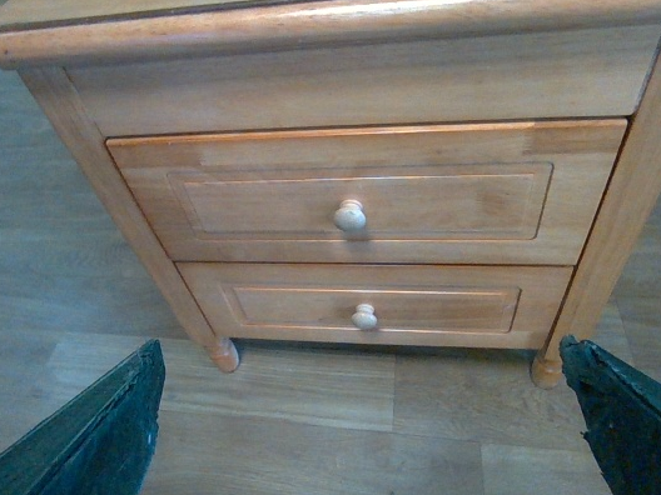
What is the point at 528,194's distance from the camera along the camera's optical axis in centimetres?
36.9

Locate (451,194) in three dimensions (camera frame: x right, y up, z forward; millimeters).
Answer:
(91, 40, 377)

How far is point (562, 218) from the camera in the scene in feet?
1.257

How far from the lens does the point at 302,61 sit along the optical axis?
1.012 feet

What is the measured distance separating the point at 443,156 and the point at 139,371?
0.986 feet

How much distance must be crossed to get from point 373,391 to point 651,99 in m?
0.464

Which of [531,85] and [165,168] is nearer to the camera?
[531,85]

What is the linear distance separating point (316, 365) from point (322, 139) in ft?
1.341

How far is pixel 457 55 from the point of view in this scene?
294 millimetres

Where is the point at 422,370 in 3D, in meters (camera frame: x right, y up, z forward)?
(0.121, -0.162, 0.659)

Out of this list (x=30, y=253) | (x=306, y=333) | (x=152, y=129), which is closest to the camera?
(x=152, y=129)

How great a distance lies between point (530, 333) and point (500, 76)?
0.308 meters

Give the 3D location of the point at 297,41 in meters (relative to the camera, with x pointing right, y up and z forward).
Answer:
(-0.019, 0.121, 0.289)

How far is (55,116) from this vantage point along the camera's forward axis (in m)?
0.368

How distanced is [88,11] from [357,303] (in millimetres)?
340

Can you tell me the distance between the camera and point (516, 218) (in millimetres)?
388

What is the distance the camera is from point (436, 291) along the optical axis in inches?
18.85

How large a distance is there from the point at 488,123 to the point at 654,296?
0.503 metres

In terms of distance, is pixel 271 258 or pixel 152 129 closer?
pixel 152 129

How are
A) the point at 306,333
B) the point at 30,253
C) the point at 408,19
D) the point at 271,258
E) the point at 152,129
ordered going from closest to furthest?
the point at 408,19 < the point at 152,129 < the point at 271,258 < the point at 306,333 < the point at 30,253

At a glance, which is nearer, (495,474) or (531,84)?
(531,84)

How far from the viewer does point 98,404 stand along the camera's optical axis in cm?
7.7

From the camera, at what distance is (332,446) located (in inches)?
23.93
